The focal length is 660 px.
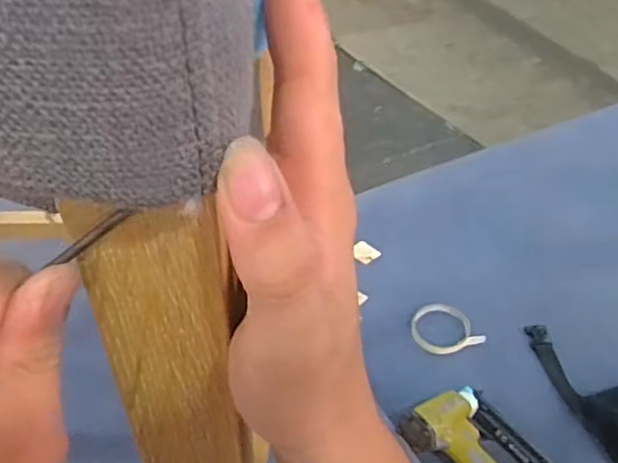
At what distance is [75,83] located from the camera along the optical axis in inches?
5.41

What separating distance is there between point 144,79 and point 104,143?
1.8 cm

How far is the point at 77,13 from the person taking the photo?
12.7cm

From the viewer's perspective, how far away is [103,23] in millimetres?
130

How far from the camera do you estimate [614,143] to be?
155.0cm

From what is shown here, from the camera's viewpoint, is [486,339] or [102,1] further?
[486,339]

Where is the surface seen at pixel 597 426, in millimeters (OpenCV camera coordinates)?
(371, 255, 845)

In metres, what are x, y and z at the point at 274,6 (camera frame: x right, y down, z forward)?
(-0.011, -0.065, 0.203)

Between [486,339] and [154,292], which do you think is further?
[486,339]

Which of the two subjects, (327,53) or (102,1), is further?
(327,53)

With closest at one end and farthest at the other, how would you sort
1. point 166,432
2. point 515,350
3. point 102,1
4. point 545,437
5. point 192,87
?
point 102,1
point 192,87
point 166,432
point 545,437
point 515,350

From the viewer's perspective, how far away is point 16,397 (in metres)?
0.189

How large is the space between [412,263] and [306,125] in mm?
905

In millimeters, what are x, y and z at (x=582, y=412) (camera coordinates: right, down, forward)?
(361, 243, 869)

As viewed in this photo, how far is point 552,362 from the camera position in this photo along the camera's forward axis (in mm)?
935

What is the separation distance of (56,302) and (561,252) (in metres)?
1.103

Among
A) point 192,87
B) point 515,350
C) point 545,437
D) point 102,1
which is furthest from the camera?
point 515,350

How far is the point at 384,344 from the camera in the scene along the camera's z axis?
0.972 meters

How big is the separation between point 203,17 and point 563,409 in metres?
0.878

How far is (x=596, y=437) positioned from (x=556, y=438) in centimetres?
5.5

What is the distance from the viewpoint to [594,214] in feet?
4.329

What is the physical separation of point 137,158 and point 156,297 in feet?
0.209

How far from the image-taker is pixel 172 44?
0.454 feet
